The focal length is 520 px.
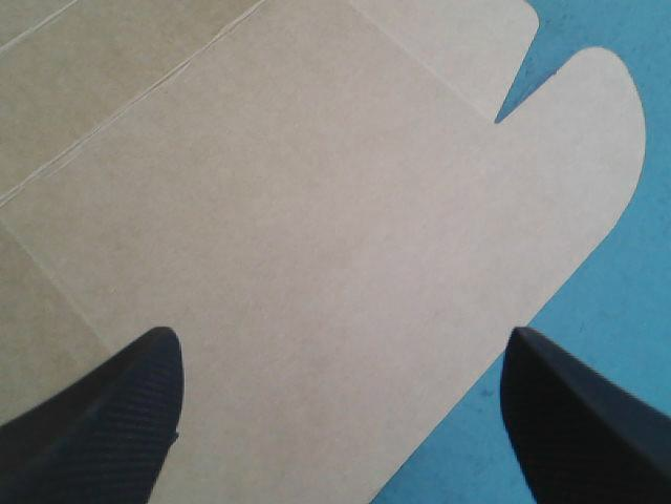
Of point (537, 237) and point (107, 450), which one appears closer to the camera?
point (107, 450)

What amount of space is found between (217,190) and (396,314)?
0.451 feet

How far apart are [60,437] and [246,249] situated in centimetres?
24.8

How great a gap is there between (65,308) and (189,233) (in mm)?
82

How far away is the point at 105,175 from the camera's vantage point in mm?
332

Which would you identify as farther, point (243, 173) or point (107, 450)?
point (243, 173)

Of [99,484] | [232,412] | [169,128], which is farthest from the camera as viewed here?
[169,128]

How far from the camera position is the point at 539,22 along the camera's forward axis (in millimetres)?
379

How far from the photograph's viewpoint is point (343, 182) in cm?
33.8

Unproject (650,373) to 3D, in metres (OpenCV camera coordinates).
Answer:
(0.188, 0.087, 0.312)

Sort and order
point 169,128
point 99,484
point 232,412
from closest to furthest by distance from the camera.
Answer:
point 99,484
point 232,412
point 169,128

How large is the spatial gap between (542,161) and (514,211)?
4.2 centimetres

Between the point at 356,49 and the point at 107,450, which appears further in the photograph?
the point at 356,49

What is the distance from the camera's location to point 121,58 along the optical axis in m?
0.357

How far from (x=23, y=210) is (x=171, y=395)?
0.869 feet

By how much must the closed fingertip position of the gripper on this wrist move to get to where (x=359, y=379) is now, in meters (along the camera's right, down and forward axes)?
(0.013, 0.056, 0.180)

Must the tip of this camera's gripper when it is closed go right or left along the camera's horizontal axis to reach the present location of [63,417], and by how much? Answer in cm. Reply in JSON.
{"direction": "left", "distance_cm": 4.3}

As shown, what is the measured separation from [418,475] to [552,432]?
0.215 m

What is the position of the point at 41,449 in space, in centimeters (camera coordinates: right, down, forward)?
(-4.0, 3.0, 7.1)

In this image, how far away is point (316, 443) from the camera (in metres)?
0.292

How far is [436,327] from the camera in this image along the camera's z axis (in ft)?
1.028

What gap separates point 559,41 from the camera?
1.231 ft

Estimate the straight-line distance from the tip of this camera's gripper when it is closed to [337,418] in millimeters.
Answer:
190

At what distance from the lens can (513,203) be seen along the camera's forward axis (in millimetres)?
338

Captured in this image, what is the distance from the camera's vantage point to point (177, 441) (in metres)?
0.289

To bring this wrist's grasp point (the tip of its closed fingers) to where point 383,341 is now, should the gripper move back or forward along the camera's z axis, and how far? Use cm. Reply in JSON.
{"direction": "forward", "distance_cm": 18.7}

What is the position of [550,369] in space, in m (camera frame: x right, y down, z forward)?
(0.041, 0.027, 0.098)
